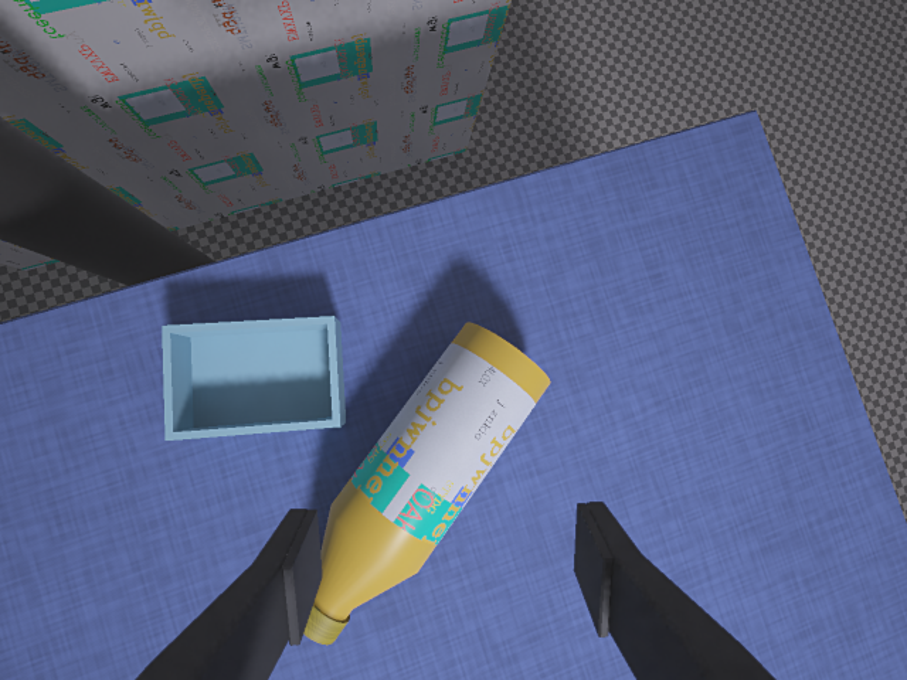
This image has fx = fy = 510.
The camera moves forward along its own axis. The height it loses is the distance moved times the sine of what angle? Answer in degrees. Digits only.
82
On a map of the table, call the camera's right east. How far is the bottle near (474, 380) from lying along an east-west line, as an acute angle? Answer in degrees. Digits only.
54
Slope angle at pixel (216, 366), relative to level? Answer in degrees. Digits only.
0
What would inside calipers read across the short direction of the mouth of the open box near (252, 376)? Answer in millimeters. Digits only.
53
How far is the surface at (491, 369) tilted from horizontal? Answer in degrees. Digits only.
12
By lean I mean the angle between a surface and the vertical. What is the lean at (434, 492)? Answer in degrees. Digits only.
76
